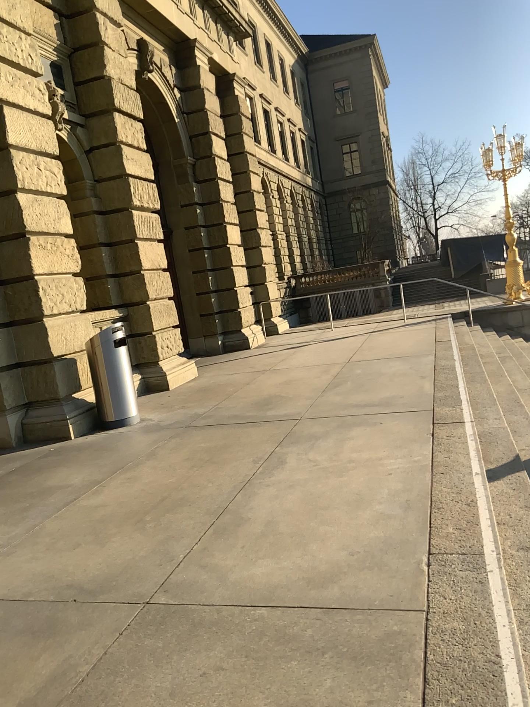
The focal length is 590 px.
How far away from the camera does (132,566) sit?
3354mm

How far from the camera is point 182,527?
12.5ft

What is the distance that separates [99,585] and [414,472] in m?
2.24

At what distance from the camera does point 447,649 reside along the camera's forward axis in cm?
229

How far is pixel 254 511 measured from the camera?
3.88m

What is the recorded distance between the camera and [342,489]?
4.06 metres

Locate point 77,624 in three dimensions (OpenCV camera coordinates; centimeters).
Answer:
(-90, 135, 284)

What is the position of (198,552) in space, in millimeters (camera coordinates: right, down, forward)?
(-377, 1200, 3402)

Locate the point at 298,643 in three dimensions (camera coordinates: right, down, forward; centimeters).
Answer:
(14, 125, 245)

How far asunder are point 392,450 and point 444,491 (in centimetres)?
99

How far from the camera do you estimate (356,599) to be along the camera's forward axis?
2709 mm

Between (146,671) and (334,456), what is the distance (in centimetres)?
261

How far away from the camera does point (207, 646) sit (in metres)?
2.52

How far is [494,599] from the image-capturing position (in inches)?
101

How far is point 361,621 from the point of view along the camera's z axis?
2.54m

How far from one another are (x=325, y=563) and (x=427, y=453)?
5.73ft
